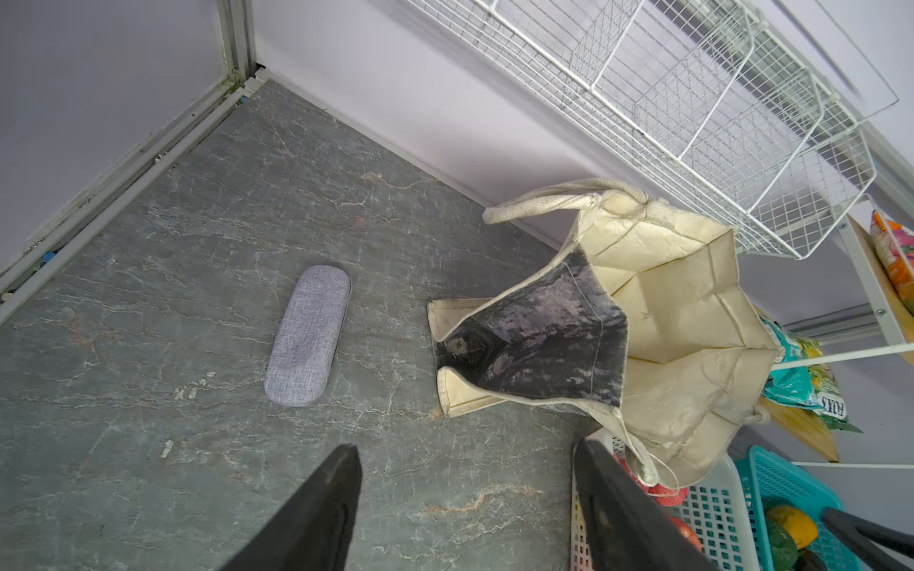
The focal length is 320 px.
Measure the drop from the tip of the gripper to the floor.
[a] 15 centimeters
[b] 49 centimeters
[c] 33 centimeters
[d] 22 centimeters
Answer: c
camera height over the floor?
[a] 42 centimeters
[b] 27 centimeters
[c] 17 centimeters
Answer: a
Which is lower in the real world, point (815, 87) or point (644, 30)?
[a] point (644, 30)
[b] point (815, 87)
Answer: a
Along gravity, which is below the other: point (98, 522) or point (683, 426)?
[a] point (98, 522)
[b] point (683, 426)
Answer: a
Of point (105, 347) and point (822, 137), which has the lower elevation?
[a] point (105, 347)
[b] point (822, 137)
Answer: a
